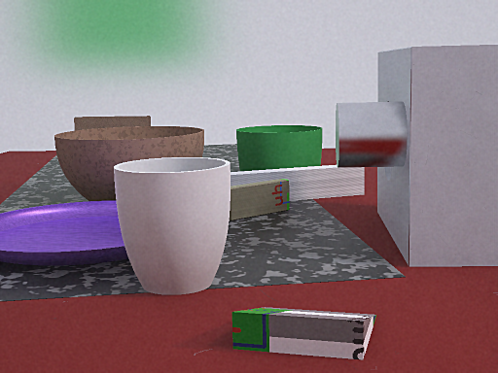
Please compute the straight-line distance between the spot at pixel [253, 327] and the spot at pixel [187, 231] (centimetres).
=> 7
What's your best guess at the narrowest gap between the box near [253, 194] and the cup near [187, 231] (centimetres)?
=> 12
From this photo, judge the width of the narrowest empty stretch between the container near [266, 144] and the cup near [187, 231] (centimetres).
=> 28
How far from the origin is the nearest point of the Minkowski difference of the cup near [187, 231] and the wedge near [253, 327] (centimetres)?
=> 4
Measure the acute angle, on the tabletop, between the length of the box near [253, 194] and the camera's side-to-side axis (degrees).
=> 38
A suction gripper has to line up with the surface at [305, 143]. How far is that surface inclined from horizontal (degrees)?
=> 87
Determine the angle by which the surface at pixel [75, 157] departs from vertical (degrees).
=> 8
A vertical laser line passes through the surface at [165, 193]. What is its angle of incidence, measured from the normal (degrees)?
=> 89
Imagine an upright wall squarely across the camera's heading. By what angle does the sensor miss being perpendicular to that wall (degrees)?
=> 81
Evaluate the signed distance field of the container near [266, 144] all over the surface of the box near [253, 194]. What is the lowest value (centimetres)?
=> 12
